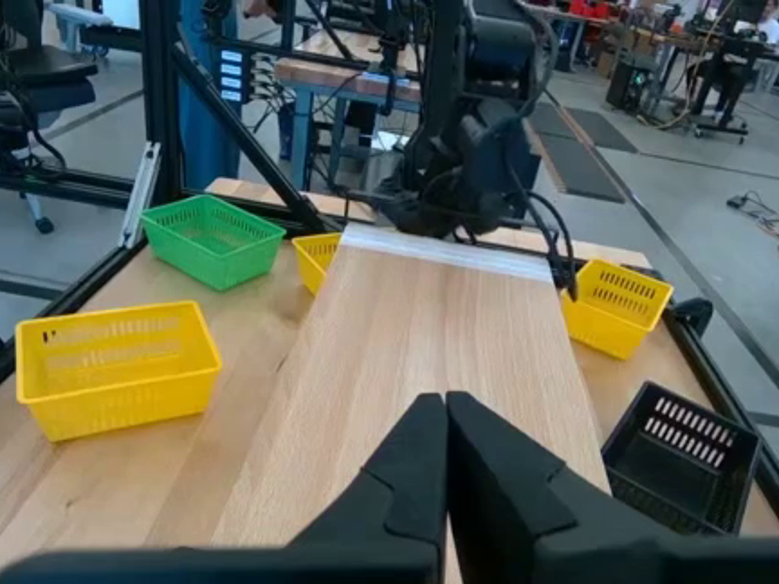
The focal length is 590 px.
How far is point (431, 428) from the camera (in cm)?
8.6
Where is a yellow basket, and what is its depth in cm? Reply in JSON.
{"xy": [119, 366], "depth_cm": 55.7}
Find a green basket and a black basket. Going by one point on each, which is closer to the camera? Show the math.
Green basket: pixel (228, 260), depth ~ 68.6 cm
Black basket: pixel (680, 453), depth ~ 58.4 cm
Comparison: 58.4 < 68.6
Closer to the camera: black basket
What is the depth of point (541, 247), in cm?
96.2
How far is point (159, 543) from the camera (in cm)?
41.4
